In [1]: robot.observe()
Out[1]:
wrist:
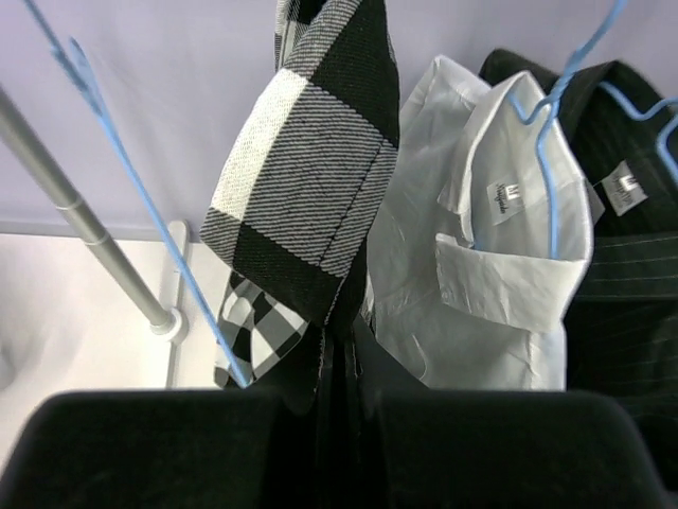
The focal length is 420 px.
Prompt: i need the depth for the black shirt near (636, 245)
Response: The black shirt near (636, 245) sits 9.7 inches from the camera.

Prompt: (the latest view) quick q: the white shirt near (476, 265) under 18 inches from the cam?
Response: Yes.

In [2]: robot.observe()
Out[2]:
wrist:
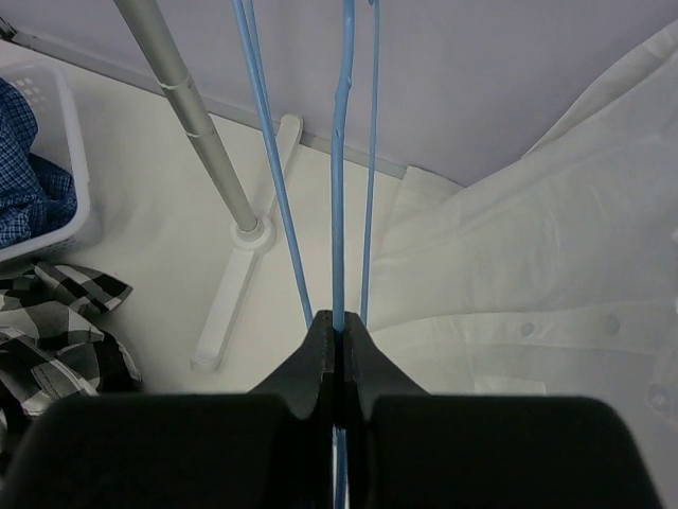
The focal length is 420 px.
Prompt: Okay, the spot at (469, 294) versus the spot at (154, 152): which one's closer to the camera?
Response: From the camera's viewpoint, the closer of the spot at (469, 294) and the spot at (154, 152) is the spot at (469, 294).

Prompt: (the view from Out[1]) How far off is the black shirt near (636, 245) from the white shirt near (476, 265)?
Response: A string stretched from the white shirt near (476, 265) to the black shirt near (636, 245) would measure 3.7 inches.

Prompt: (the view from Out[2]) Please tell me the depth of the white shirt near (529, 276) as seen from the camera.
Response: The camera is separated from the white shirt near (529, 276) by 14.3 inches.

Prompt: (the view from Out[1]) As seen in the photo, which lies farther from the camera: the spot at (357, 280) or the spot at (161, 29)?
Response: Measured from the camera, the farther of the spot at (357, 280) and the spot at (161, 29) is the spot at (161, 29).

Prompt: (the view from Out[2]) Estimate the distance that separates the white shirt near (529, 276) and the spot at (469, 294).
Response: The spot at (469, 294) lies at a distance from the white shirt near (529, 276) of about 3.0 inches.

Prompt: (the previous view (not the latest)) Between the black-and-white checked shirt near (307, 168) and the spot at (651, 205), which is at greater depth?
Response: Of the black-and-white checked shirt near (307, 168) and the spot at (651, 205), the more distant from the viewpoint is the spot at (651, 205).

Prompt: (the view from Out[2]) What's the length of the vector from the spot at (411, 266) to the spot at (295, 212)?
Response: In the real scene, the spot at (411, 266) and the spot at (295, 212) are separated by 7.1 inches, point to point.

